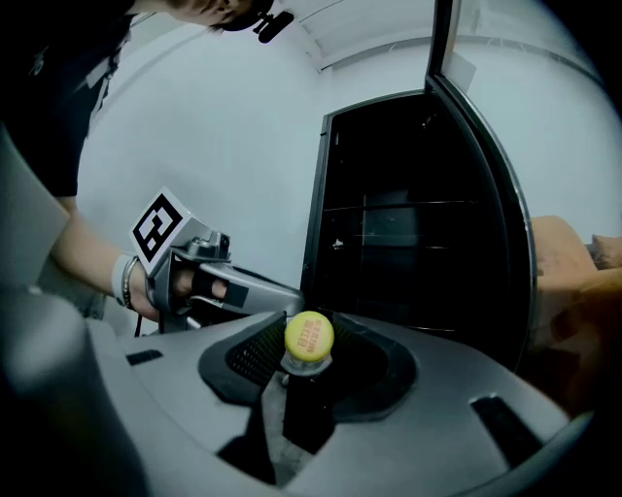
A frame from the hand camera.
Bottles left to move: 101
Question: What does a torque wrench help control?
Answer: How tightly a bolt is turned

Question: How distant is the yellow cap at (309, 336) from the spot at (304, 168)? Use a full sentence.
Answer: From the spot at (304, 168) to the yellow cap at (309, 336) it is 90.0 cm.

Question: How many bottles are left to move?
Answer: There are 101 bottles left to move.

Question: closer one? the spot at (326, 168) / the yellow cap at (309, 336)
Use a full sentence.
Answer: Depth-wise, of the spot at (326, 168) and the yellow cap at (309, 336), the nearer is the yellow cap at (309, 336).

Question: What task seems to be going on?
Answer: Someone seems to be using hand-held grippers to move a capped bottle into or out of a dark cabinet.

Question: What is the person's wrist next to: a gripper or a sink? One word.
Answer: Gripper

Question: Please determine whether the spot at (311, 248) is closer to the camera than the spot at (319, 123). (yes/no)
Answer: Yes.

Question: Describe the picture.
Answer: A fisheye view shows a gripper holding a bottle with a yellow cap, a person in dark clothes holding another device with a black-and-white marker, and an open dark cabinet against a pale wall.

